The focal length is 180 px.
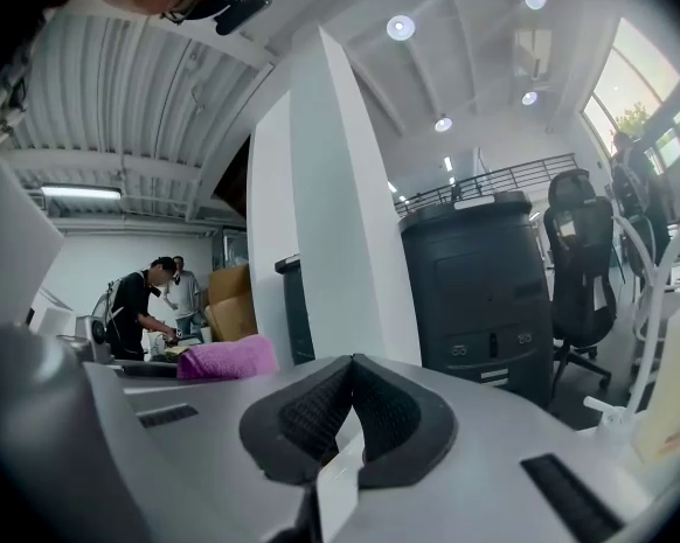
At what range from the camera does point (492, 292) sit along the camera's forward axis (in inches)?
17.33

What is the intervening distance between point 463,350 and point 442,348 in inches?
2.77

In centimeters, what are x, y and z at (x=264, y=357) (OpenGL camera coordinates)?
(-5.7, -6.5, -12.1)

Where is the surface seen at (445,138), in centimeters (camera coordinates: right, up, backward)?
(304.8, 392.5, -391.3)

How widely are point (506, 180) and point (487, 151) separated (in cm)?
115.1

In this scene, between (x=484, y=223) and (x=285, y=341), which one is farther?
(x=285, y=341)

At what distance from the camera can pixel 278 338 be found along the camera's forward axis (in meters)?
1.127

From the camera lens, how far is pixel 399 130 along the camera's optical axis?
4018 millimetres

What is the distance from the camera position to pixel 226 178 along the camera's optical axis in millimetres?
1930

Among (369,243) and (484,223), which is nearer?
(369,243)

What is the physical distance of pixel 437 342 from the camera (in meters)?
0.517

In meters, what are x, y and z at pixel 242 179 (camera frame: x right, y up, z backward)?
(-1.274, 1.183, -1.987)

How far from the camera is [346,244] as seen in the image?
37.3cm

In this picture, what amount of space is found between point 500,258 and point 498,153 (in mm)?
6290

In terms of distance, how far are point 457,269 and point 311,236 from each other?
454 millimetres

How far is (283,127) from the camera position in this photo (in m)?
1.439

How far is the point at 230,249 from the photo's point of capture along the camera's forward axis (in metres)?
1.792

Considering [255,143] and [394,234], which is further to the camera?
[255,143]

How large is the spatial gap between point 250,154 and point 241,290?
3.664 ft

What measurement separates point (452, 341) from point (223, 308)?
132.8cm

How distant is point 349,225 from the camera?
366 mm

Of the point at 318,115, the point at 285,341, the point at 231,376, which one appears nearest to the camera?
the point at 231,376

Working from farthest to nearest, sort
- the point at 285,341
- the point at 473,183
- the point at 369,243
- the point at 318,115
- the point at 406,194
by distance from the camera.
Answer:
the point at 406,194 > the point at 473,183 > the point at 285,341 > the point at 318,115 > the point at 369,243
